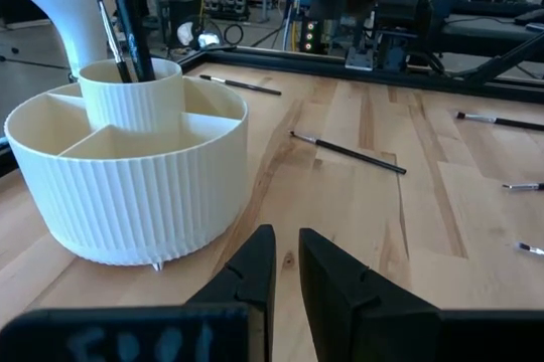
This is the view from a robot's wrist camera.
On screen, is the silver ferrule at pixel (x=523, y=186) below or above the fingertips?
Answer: above
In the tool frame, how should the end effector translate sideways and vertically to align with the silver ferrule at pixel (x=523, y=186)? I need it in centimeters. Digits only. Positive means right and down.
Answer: 25.2, 5.7
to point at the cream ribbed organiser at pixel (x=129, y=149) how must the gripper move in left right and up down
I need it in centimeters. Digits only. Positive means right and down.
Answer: -9.1, -0.7
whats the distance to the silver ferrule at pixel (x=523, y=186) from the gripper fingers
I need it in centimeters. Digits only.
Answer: 33.1
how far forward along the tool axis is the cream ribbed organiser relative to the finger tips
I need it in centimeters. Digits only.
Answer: 9.8
